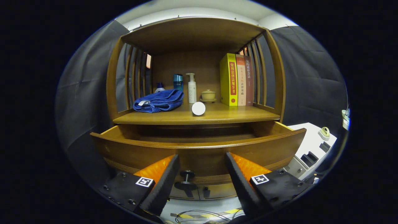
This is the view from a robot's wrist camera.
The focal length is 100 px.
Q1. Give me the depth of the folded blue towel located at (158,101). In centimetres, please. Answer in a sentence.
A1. The estimated depth of the folded blue towel located at (158,101) from the camera is 32.8 centimetres.

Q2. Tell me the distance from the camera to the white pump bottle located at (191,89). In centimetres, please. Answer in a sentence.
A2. The range from the camera to the white pump bottle located at (191,89) is 51.2 centimetres.

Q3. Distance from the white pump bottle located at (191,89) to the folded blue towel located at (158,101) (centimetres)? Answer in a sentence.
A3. The segment joining the folded blue towel located at (158,101) and the white pump bottle located at (191,89) has a length of 23.3 centimetres.

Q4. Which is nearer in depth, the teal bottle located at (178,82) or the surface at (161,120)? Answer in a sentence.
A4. Depth-wise, of the teal bottle located at (178,82) and the surface at (161,120), the nearer is the surface at (161,120).

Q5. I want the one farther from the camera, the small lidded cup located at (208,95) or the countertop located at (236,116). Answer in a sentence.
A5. From the camera's viewpoint, the farther of the small lidded cup located at (208,95) and the countertop located at (236,116) is the small lidded cup.

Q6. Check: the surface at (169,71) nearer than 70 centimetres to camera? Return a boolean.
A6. True

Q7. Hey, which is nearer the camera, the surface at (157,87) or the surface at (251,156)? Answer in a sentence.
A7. Measured from the camera, the closer of the surface at (157,87) and the surface at (251,156) is the surface at (251,156).

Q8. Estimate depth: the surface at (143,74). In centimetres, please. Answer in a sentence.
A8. From where the picture was taken, the surface at (143,74) is about 41.6 centimetres away.

